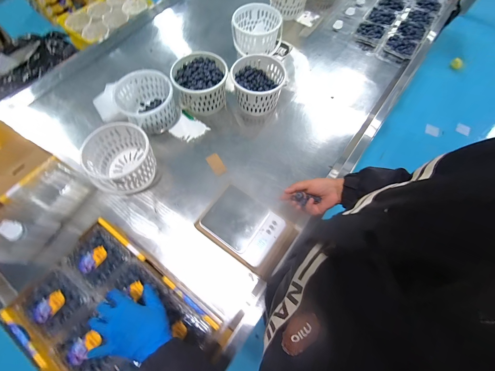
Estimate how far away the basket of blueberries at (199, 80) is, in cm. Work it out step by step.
Endpoints: (199, 51), (199, 115)
Physical size: about 21.9 cm
Size in the image = 115 - 51 = 64 px
Focal length: about 230 px
Distance = focal length * physical size / size in the image = 230 * 21.9 / 64 = 78.7 cm
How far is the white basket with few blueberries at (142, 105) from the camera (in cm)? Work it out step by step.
Endpoints: (132, 71), (162, 133)
Physical size: about 22.4 cm
Size in the image = sqrt((162 - 132)^2 + (133 - 71)^2) = 69 px
Distance = focal length * physical size / size in the image = 230 * 22.4 / 69 = 74.7 cm
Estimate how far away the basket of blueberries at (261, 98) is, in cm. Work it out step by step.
Endpoints: (258, 54), (258, 116)
Physical size: about 21.1 cm
Size in the image = 116 - 54 = 62 px
Distance = focal length * physical size / size in the image = 230 * 21.1 / 62 = 78.3 cm
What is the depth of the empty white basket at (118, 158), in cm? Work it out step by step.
Endpoints: (79, 160), (156, 160)
Physical size: about 22.1 cm
Size in the image = 156 - 79 = 77 px
Distance = focal length * physical size / size in the image = 230 * 22.1 / 77 = 66.0 cm
